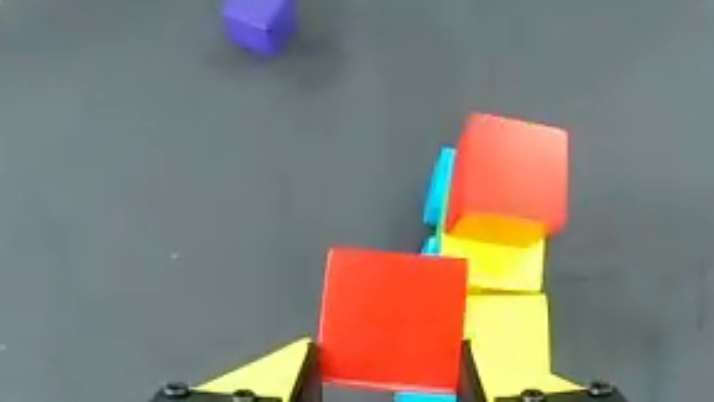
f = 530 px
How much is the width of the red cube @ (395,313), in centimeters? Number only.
3.0
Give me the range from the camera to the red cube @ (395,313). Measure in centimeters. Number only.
10.7
